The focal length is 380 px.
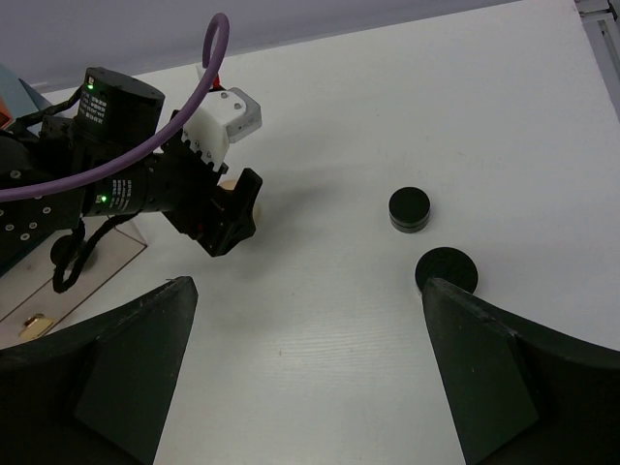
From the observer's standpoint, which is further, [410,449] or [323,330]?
[323,330]

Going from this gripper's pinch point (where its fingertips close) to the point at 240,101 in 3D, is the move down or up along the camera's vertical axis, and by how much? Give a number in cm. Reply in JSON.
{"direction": "up", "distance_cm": 14.1}

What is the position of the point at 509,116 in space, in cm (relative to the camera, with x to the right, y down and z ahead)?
(25.0, -14.2, 46.8)

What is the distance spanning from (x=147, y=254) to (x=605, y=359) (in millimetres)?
528

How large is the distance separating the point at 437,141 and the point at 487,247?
149 millimetres

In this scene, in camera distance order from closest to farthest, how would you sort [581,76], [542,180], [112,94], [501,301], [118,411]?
[118,411] < [112,94] < [501,301] < [542,180] < [581,76]

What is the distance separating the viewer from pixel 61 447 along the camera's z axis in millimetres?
72

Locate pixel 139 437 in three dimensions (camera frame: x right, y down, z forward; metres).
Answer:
(-0.045, 0.055, 0.101)

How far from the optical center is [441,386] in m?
0.376

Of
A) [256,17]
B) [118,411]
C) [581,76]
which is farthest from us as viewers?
[256,17]

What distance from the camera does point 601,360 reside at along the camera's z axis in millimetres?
66

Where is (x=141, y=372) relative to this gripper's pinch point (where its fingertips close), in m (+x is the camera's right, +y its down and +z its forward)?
(-0.045, 0.018, -0.046)

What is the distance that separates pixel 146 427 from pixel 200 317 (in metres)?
0.374

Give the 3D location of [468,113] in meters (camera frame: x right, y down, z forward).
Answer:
(0.206, -0.149, 0.483)

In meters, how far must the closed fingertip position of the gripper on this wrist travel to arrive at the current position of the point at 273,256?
0.327

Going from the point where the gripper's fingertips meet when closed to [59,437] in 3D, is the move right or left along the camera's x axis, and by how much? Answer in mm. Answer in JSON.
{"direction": "left", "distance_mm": 46}

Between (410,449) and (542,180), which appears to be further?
(542,180)

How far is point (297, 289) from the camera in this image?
0.450m

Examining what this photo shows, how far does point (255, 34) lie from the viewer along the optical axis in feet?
2.055

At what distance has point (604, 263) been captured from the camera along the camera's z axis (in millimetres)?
382

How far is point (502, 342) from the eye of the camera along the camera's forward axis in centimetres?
8.6

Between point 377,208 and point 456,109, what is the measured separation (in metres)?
0.170

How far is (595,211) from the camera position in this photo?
40.2 centimetres

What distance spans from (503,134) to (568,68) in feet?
0.407

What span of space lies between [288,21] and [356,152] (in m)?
0.271

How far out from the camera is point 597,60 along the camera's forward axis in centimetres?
47.6

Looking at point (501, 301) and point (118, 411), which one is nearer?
point (118, 411)
